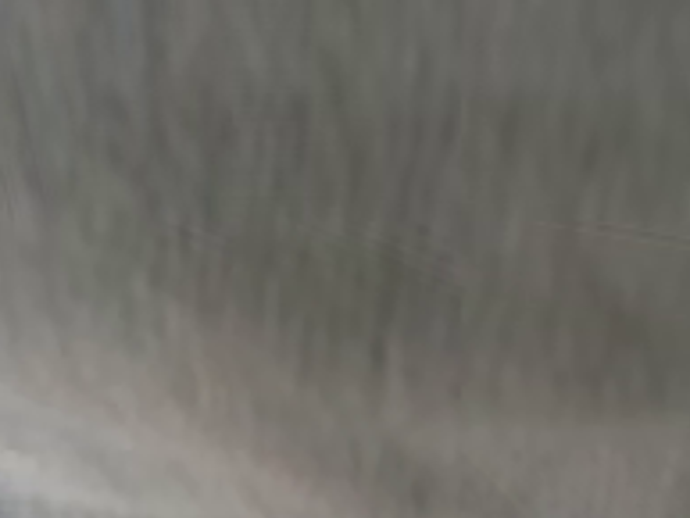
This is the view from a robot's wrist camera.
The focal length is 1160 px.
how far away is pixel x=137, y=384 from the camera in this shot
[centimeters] 8.4 centimeters.
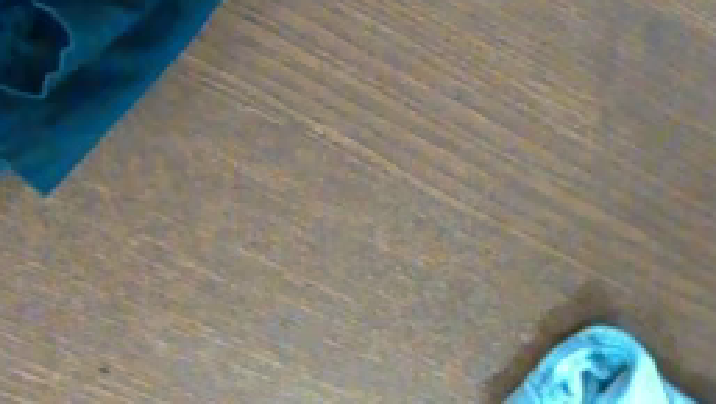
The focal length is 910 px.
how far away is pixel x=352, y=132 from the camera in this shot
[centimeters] 31.4 centimeters.
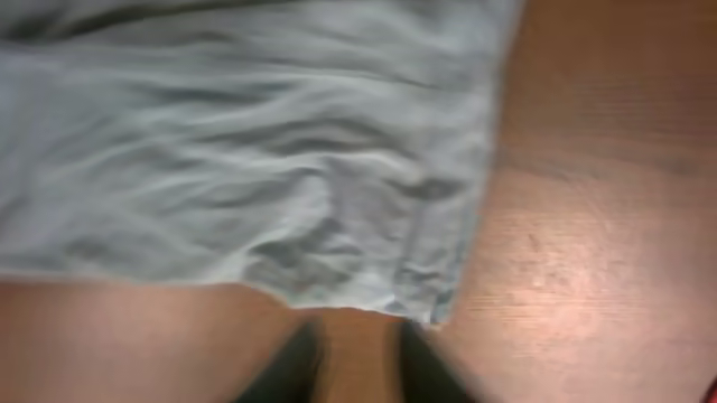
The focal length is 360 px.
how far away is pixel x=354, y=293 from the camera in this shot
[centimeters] 20.9 centimeters.
